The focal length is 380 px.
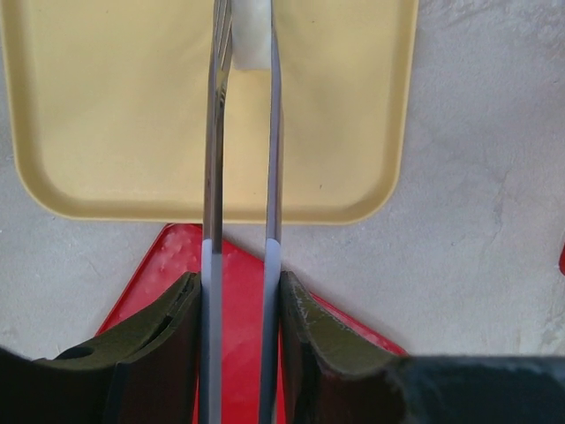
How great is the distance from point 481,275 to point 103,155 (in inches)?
10.24

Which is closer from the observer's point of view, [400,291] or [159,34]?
[159,34]

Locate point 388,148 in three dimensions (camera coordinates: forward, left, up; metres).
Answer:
(0.236, -0.064, 0.038)

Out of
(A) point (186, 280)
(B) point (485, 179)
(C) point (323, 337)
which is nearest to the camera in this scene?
(C) point (323, 337)

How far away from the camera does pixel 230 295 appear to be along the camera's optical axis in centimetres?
24.8

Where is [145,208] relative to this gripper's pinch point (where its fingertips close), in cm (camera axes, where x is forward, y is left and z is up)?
(8.0, 6.8, 2.9)

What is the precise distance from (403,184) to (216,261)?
15.8 cm

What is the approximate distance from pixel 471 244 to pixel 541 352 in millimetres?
108

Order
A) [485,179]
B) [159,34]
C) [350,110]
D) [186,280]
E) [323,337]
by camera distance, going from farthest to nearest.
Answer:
[485,179]
[350,110]
[159,34]
[186,280]
[323,337]

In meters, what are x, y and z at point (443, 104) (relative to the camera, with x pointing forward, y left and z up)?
(0.239, -0.099, 0.066)

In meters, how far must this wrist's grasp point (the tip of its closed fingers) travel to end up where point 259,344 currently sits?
0.13

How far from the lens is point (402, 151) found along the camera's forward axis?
242 mm

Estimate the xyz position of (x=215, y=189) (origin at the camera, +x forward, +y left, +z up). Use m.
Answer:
(0.139, 0.025, 0.008)

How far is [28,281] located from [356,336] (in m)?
0.23

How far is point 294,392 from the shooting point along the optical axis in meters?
0.10

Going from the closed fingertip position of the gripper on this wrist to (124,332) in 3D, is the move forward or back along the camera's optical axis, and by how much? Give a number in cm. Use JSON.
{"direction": "back", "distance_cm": 6.5}

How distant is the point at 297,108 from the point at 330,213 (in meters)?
0.07

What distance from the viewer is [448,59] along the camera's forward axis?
0.765 feet

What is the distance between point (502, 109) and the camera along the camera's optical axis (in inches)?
9.60

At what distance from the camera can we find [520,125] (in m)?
0.25

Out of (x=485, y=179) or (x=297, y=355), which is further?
(x=485, y=179)

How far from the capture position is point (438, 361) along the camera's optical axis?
0.03 meters

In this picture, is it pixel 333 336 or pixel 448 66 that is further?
pixel 448 66

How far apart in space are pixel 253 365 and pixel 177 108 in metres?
0.18

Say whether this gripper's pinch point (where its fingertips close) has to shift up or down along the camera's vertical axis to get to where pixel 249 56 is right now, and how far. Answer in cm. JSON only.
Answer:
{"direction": "up", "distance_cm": 9.2}

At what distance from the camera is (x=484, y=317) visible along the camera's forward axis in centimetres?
27.7

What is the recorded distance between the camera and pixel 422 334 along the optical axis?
274mm
